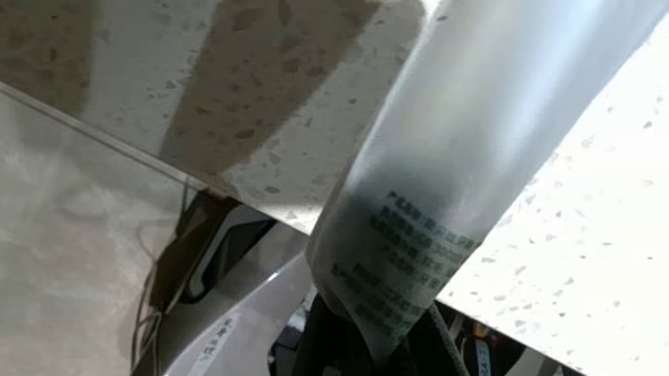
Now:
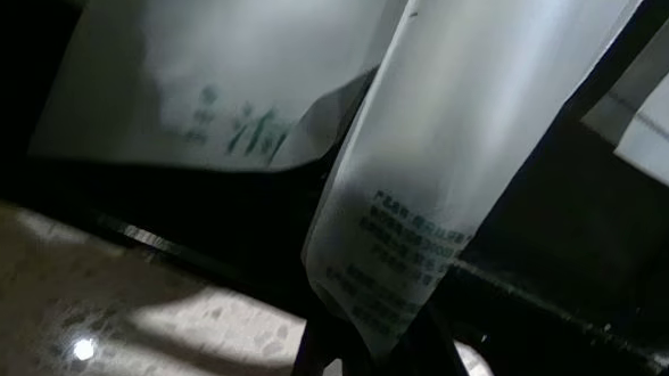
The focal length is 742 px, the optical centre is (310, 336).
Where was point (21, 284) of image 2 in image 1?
out of view
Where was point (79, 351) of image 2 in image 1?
out of view
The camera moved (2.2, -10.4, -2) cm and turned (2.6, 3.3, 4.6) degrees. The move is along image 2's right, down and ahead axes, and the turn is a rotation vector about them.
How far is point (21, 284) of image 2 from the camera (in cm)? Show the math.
In image 1: out of view, so can't triangulate
Estimated depth ≈ 16.6 cm
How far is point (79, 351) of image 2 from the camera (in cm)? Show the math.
In image 1: out of view, so can't triangulate
Estimated depth ≈ 17.9 cm
